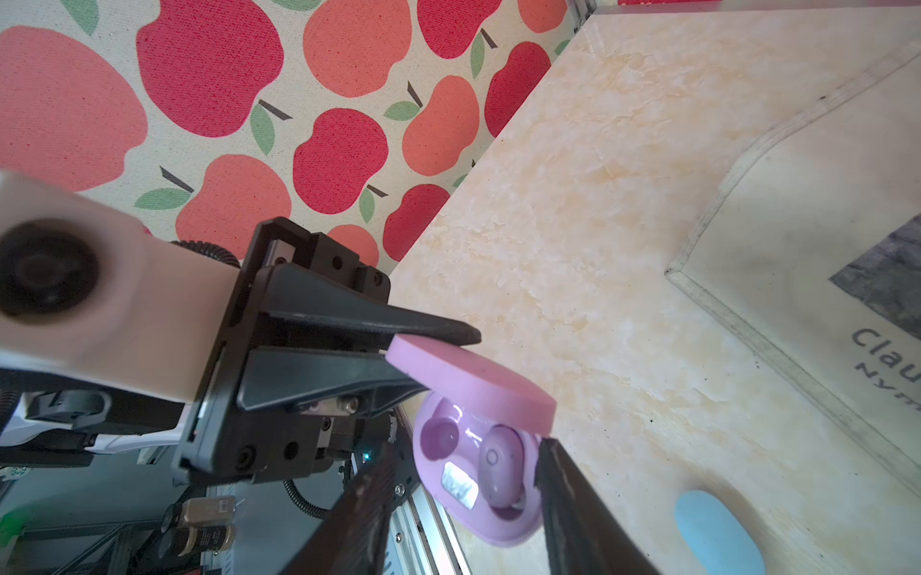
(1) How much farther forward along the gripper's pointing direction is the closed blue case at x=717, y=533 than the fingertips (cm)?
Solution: 7.5 centimetres.
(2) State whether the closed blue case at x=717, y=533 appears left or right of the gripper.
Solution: Right.
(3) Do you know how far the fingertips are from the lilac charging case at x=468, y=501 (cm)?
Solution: 1.8 centimetres.
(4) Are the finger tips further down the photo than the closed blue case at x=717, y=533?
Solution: No.
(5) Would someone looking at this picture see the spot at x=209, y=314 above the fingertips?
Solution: Yes.
